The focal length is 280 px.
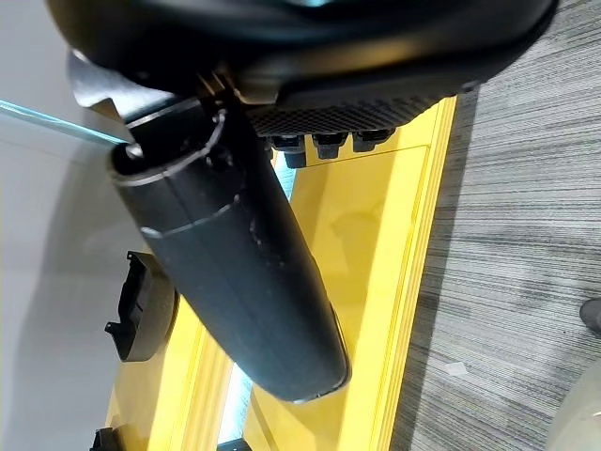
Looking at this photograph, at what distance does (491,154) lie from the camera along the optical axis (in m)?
0.642

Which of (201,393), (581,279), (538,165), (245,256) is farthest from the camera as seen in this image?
(538,165)

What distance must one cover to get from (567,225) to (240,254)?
0.681 metres

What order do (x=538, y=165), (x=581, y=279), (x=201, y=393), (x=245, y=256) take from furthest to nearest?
(x=538, y=165), (x=581, y=279), (x=201, y=393), (x=245, y=256)

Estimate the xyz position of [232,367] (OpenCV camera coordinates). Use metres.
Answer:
(-0.085, 0.166, 0.353)

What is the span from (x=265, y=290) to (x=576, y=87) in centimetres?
78.0

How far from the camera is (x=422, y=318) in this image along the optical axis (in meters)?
0.688

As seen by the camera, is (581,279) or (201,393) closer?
(201,393)

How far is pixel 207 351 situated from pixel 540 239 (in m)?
0.622

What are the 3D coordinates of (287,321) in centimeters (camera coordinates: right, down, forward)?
(-0.3, 2.2, 7.1)

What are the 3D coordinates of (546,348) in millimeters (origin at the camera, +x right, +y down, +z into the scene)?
(440, 204, 508)

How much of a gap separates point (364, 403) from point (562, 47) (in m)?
0.808

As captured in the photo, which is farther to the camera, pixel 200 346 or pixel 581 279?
pixel 581 279

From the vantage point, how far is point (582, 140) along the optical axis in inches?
20.61

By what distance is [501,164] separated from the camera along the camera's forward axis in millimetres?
623

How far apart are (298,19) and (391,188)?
1.872ft

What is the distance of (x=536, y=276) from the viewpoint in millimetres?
539

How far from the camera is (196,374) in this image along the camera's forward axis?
319 millimetres

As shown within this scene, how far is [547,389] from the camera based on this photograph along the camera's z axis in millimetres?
493

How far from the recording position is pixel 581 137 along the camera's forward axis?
525 mm

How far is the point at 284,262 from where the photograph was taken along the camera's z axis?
6.6cm
